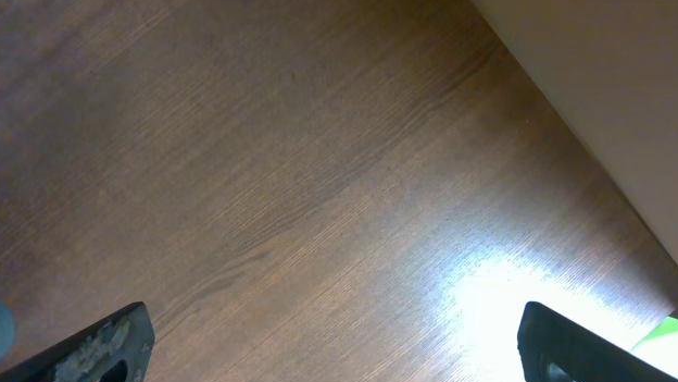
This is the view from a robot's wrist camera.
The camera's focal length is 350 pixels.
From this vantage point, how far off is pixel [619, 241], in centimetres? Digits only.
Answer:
43.4
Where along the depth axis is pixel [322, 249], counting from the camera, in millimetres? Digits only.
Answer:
403
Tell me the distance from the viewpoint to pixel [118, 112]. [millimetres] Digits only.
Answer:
387
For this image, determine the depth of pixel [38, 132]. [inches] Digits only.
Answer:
14.9
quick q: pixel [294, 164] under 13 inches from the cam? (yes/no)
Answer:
no
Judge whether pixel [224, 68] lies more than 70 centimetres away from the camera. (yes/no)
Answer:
no
